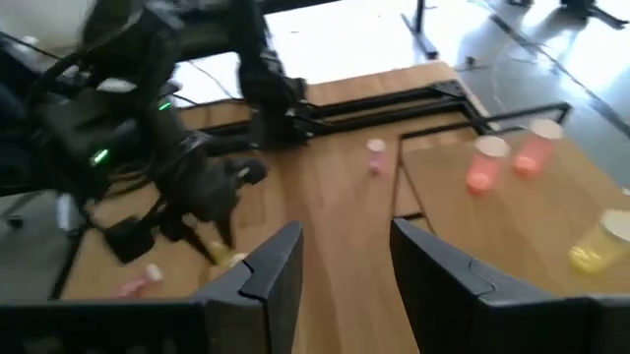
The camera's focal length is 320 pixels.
**Question:** Which way, right or left, should you tell someone standing behind the camera and facing the same way to turn so the pink bottle located at (545, 129) is straight ahead?
a. left
b. right
**Answer:** b

**Question:** Which way should the camera pan to push the yellow bottle located at (602, 246) further from the centre of the view, left or right?
a. right
b. left
**Answer:** b

**Question:** Should I tell a person facing the camera to turn to their right from the white cap located at (490, 146) to find the yellow bottle located at (602, 246)?
a. no
b. yes
**Answer:** a

